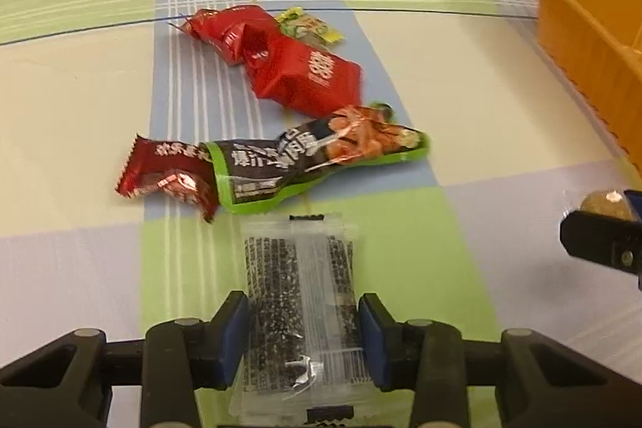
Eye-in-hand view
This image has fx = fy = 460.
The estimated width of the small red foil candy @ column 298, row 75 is 0.035m.
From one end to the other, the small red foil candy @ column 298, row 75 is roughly 0.071m.
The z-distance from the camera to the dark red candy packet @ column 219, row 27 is 0.256m.
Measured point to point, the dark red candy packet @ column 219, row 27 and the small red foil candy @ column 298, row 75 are 0.064m apart.
